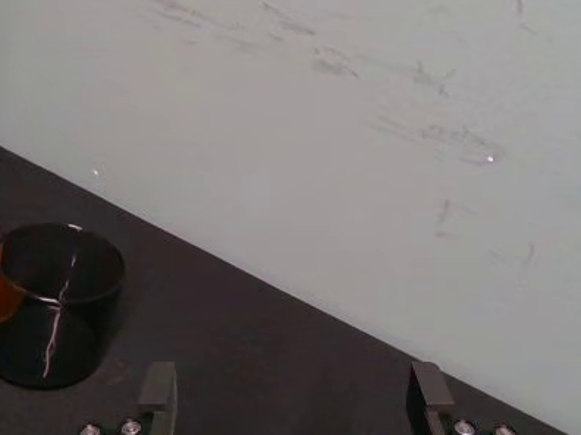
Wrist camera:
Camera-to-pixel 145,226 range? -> about 46.0cm
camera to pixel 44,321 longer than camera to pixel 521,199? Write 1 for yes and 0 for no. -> 0
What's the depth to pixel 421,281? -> about 42.6cm
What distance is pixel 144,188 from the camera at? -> about 46.0cm
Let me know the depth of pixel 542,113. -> about 36.7cm
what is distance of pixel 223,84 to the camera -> about 41.3cm
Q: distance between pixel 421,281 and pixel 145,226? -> about 21.8cm
